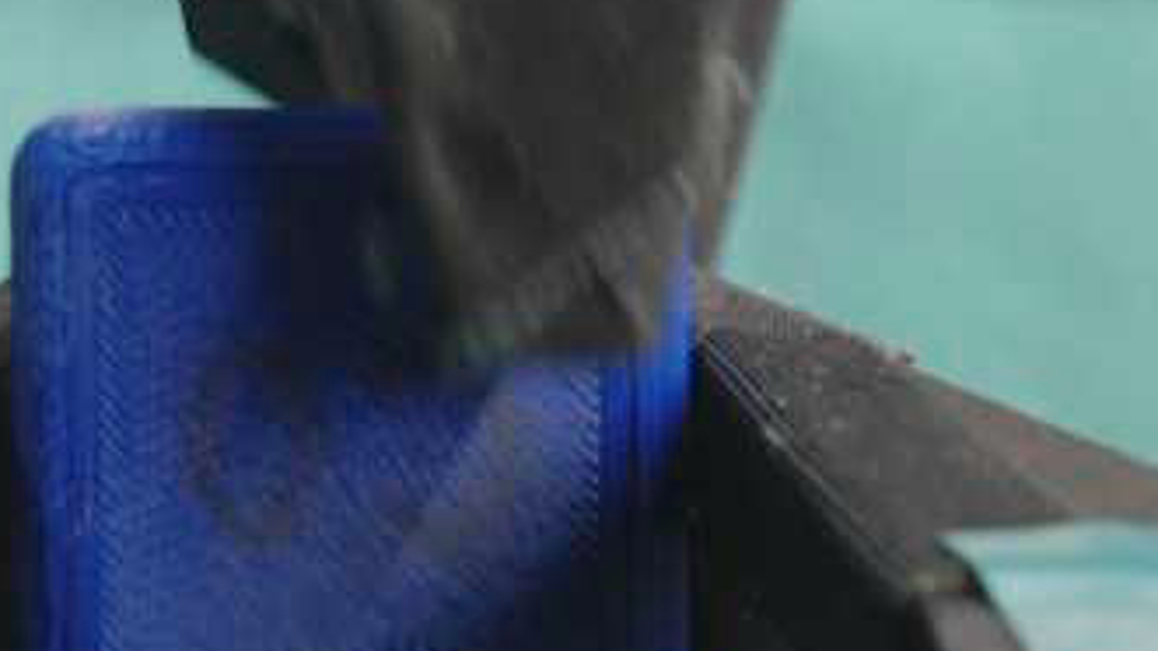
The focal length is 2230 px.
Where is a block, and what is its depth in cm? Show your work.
Location: (278, 502)
Opposite edges: (15, 432), (676, 432)
Span in pixels = 676 - 15 = 661 px
True span ≈ 4.1 cm
Depth = focal length × true span / span in pixels = 2230 × 4.1 / 661 = 13.8 cm
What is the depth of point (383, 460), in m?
0.140
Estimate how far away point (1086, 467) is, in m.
0.118
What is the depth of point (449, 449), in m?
0.140
